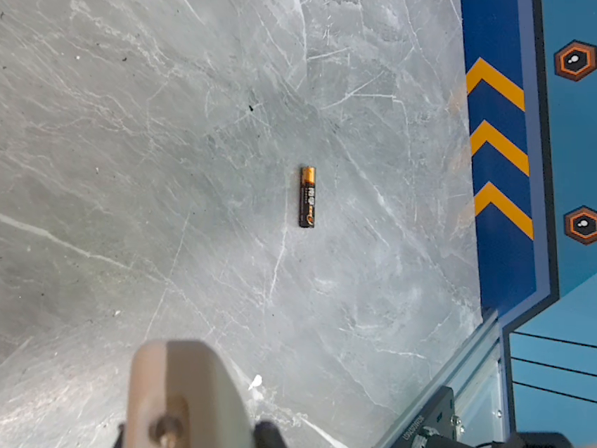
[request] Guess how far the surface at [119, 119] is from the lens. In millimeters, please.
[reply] 230
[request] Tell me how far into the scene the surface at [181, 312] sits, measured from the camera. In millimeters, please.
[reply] 272
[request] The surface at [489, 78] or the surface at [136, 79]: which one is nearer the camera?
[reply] surface at [136, 79]
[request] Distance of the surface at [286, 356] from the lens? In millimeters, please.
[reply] 359
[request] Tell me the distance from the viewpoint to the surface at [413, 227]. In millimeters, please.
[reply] 537
